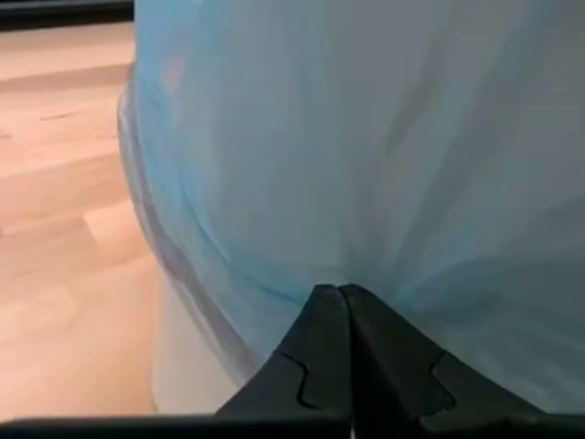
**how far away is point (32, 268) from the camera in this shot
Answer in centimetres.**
30.1 centimetres

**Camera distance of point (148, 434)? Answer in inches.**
1.4 inches

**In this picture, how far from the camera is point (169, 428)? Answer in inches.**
1.4 inches

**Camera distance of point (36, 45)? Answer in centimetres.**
40.8 centimetres

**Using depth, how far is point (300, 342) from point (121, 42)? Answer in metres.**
0.428 metres

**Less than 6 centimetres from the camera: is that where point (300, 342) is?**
No

